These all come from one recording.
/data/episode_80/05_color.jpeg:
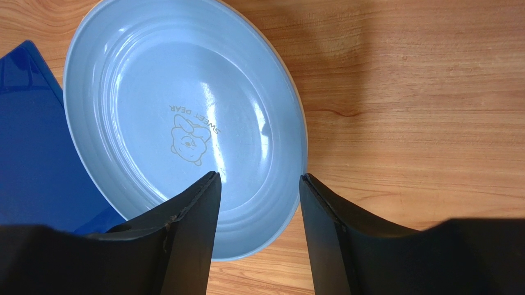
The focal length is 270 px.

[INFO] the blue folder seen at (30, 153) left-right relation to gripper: Left.
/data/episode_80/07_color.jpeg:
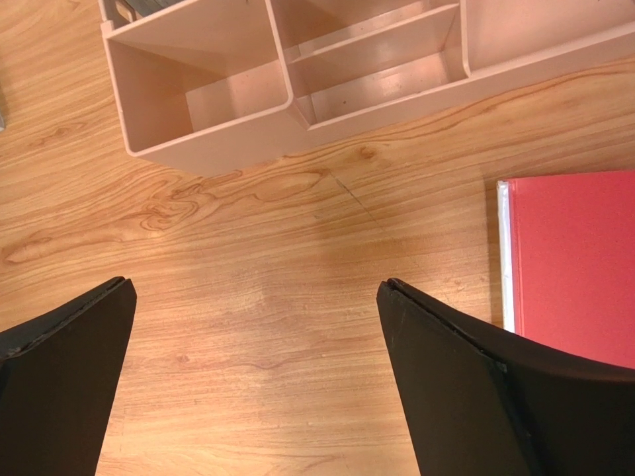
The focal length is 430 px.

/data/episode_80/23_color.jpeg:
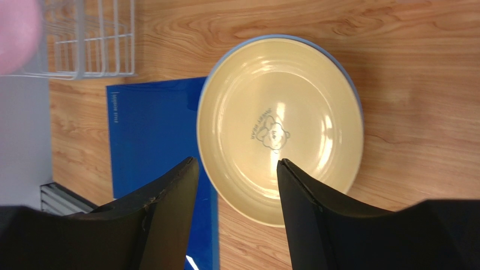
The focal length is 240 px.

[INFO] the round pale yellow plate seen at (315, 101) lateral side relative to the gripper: Right.
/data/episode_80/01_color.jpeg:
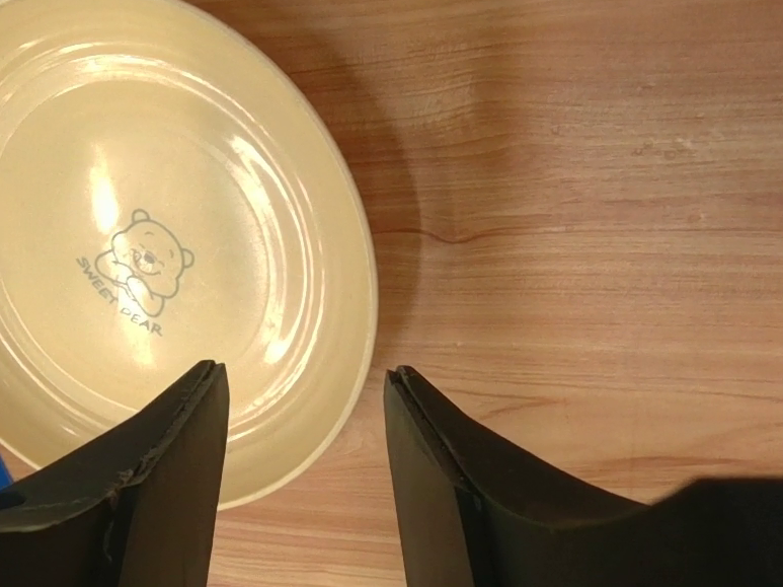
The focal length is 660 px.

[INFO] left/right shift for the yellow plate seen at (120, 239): Left by 3 inches.
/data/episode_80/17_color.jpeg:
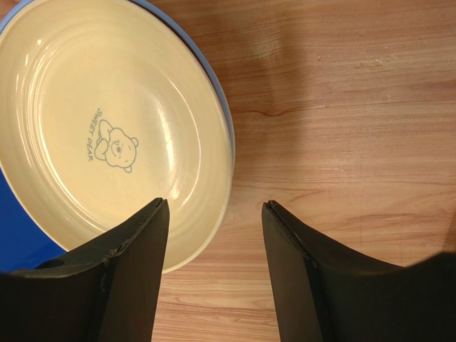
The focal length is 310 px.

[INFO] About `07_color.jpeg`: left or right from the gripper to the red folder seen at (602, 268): Right.
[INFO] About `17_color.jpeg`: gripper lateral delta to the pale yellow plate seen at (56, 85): Left by 5 inches.
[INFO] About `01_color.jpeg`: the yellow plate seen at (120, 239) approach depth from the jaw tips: 4 inches.
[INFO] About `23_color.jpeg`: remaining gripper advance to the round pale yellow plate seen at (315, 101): 4 inches.
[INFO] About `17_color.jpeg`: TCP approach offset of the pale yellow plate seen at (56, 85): 4 inches.
